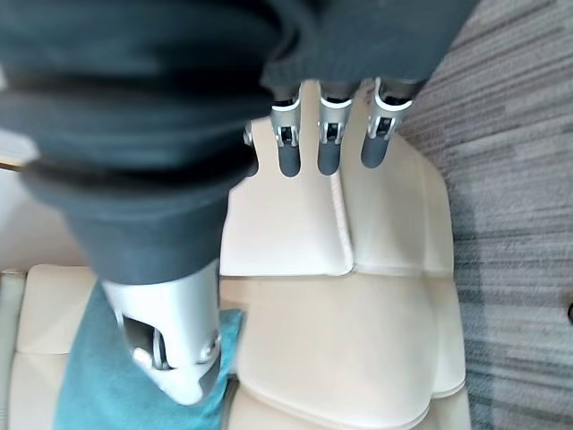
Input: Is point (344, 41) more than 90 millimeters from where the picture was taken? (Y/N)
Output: N.
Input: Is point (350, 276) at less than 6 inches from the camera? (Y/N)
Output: N.
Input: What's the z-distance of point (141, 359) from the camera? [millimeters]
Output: Approximately 72 millimeters.
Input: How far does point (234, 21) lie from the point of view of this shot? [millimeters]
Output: It's roughly 45 millimeters from the lens.
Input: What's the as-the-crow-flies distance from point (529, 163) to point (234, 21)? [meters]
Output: About 0.716 meters, straight-line.
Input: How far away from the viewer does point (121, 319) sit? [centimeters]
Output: About 6.8 centimeters.
